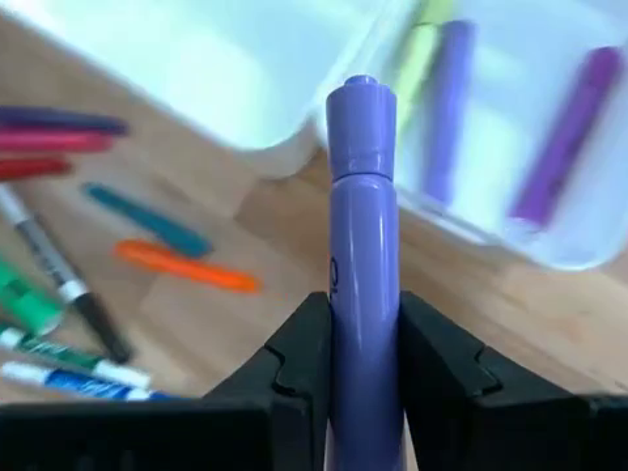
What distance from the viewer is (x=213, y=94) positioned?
272 mm

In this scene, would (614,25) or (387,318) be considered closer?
(387,318)

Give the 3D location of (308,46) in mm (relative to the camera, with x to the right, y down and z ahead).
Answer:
(-4, -121, 272)

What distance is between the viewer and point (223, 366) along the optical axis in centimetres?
25.0

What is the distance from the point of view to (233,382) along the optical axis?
62mm

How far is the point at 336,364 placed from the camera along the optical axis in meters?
0.090

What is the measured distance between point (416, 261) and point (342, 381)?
17.4 cm

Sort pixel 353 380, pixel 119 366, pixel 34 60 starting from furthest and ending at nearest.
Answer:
pixel 34 60 → pixel 119 366 → pixel 353 380

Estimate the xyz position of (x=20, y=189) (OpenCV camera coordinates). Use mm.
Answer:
(-187, -29, 272)

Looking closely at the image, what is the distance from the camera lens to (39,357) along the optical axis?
0.252 m

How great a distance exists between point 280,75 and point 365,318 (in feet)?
0.718

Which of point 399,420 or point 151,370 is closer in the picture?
point 399,420

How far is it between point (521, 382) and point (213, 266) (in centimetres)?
21.7

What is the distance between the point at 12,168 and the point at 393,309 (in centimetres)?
27.7

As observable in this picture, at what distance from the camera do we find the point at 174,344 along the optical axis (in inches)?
9.96

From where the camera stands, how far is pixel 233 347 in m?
0.251

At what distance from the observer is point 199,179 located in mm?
267
